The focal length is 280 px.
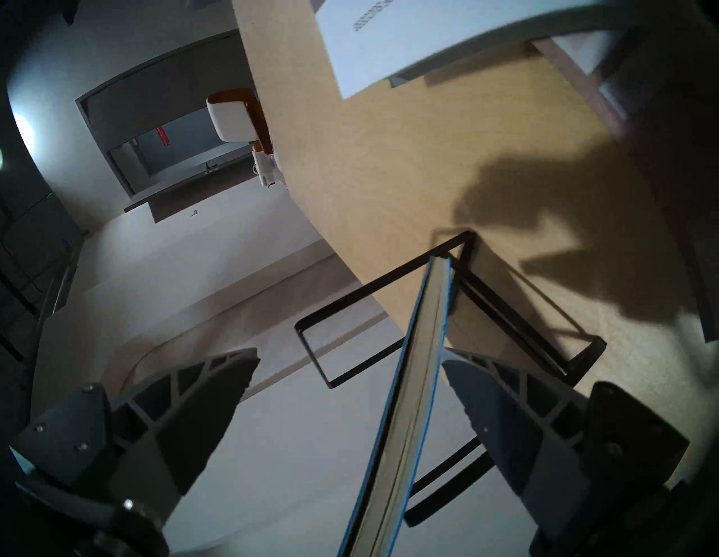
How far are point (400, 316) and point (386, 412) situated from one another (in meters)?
0.29

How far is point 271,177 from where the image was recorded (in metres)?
2.37

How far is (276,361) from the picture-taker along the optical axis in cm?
153.5

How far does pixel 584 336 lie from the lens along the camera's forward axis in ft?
0.47

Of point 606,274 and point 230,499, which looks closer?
point 606,274

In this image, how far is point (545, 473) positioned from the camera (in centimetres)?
5.4

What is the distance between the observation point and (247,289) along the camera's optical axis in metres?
1.83

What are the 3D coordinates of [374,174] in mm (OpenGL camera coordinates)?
(22, 107, -282)

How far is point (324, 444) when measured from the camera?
1043 millimetres

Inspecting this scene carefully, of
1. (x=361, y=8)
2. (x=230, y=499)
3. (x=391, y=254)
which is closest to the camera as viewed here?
(x=361, y=8)

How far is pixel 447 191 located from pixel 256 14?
0.42m

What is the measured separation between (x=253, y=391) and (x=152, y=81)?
348.6 cm

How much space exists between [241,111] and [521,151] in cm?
248.3

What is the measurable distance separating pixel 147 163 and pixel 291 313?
4954mm

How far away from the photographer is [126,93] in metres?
2.43

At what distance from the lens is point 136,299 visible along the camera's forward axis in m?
1.79

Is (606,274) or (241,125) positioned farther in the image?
(241,125)

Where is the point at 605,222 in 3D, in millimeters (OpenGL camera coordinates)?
(117, 25, -108)

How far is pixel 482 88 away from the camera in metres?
0.13

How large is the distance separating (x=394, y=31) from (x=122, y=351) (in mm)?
2166

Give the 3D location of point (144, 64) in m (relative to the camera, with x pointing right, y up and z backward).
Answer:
(-2.309, 2.358, -2.361)

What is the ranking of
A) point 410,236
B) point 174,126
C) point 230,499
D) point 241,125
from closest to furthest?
point 410,236 < point 230,499 < point 241,125 < point 174,126

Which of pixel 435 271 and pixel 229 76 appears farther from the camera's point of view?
pixel 229 76
